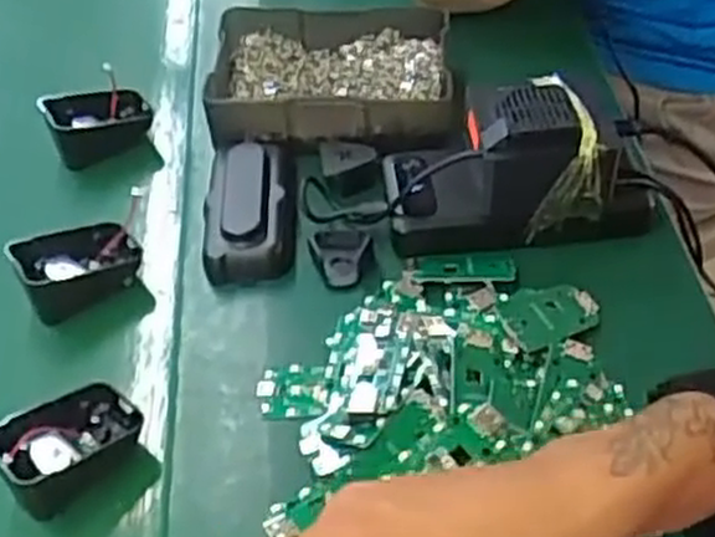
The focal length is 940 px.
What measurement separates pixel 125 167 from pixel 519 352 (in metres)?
0.330

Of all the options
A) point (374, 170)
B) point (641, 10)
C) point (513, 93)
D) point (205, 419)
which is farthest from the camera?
point (641, 10)

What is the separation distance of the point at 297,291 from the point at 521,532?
9.95 inches

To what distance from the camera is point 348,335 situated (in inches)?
19.86

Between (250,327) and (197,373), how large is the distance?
0.044 m

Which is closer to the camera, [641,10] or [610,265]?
[610,265]

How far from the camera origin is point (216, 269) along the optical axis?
54.7 cm

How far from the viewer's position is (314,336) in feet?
1.696

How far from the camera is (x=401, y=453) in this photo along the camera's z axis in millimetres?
443

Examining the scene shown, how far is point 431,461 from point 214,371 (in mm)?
131

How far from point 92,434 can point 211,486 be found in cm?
6.8

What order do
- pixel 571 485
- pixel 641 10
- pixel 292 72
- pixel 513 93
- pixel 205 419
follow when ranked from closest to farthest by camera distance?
pixel 571 485, pixel 205 419, pixel 513 93, pixel 292 72, pixel 641 10

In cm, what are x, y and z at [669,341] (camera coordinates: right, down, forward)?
(18.5, 4.3, 55.2)

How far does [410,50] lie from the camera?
66.3 cm

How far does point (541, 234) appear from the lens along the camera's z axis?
550 millimetres

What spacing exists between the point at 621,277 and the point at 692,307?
4.6 cm

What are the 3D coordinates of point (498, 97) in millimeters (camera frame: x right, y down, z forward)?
(81, -98, 540)

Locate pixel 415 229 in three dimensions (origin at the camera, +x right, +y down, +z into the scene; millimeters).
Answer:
(33, -23, 545)

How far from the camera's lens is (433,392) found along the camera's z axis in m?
0.465

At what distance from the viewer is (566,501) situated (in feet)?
1.100

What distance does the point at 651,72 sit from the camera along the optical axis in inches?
32.37

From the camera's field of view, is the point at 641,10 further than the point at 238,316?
Yes

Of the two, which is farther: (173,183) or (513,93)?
(173,183)
